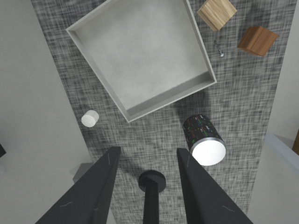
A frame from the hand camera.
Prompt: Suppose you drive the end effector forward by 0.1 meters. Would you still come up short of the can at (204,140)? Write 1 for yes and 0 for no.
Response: 1

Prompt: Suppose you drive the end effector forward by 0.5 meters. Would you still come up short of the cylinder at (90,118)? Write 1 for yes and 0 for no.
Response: 0

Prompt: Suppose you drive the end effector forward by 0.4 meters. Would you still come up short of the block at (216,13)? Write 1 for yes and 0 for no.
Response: 0

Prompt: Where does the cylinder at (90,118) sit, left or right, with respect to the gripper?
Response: From the hand's current position, the cylinder at (90,118) is to the left.

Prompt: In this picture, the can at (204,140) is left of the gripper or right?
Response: Compared with the jaws, the can at (204,140) is off to the right.

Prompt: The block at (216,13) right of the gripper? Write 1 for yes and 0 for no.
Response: 1

